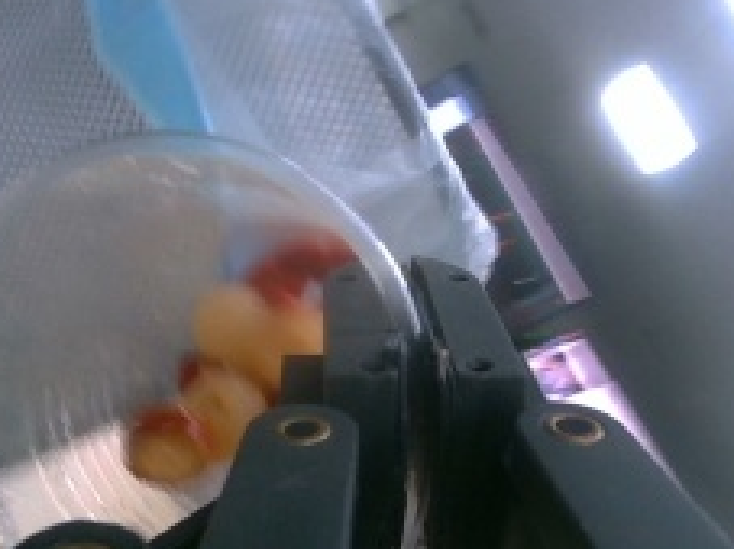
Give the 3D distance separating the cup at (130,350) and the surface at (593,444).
117 mm
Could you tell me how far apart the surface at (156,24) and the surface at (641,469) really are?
157 mm
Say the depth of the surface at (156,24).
175 mm
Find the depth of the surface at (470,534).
80 mm
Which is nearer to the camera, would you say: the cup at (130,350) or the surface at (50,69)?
the cup at (130,350)
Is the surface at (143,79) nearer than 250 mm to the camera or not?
yes
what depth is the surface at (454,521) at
79 mm
